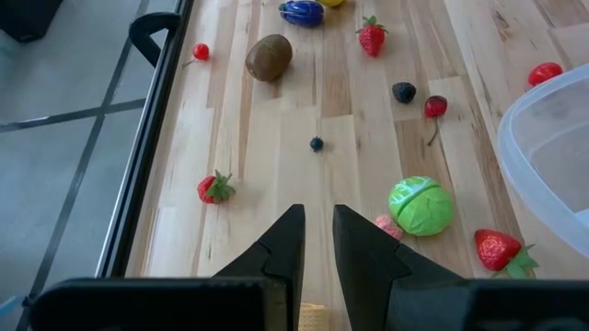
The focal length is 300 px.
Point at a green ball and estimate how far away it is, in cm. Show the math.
Location: (420, 201)
Endpoints: (421, 176), (421, 234)
Size in pixels = 234 − 176 = 58 px
True size ≈ 5.0 cm
Distance = focal length × true size / size in pixels = 300 × 5.0 / 58 = 25.9 cm
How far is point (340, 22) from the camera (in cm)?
42.3
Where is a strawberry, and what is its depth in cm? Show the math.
Location: (213, 188)
Endpoints: (200, 199), (228, 179)
Size in pixels = √((228 − 200)² + (199 − 179)²) = 34 px
True size ≈ 3.8 cm
Distance = focal length × true size / size in pixels = 300 × 3.8 / 34 = 33.5 cm
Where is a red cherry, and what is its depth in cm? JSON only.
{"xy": [548, 69], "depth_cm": 29.5}
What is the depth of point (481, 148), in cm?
29.1
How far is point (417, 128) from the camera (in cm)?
31.9
